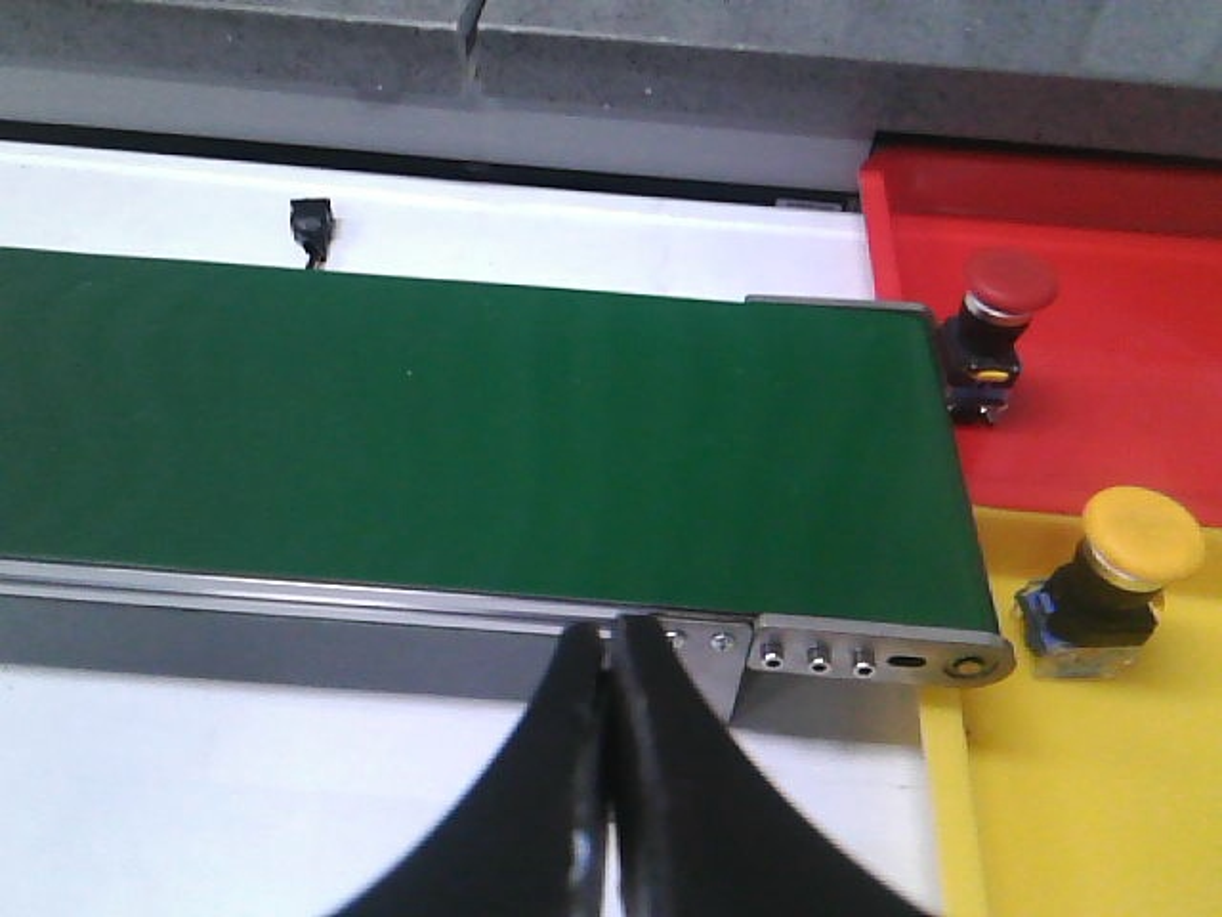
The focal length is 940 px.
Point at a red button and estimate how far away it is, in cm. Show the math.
Location: (1012, 281)
Edges: (969, 281), (1056, 281)
Apparent size = 1056 - 969 = 87 px
Physical size ≈ 3.5 cm
Depth = focal length * physical size / apparent size = 940 * 3.5 / 87 = 37.8 cm
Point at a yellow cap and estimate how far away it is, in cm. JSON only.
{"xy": [1138, 530], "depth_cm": 31.0}
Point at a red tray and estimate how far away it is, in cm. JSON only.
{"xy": [1117, 396], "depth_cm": 45.6}
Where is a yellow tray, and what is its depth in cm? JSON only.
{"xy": [1075, 788], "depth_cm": 32.8}
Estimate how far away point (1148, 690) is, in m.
0.354
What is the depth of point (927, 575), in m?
0.304
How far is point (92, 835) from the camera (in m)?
0.312
